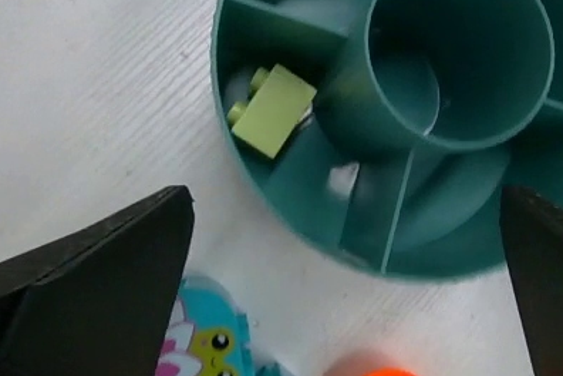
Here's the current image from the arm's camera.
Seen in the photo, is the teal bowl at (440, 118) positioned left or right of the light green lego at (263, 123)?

right

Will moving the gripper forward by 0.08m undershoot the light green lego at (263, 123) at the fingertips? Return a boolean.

False

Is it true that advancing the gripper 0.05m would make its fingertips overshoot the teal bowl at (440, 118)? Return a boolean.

False

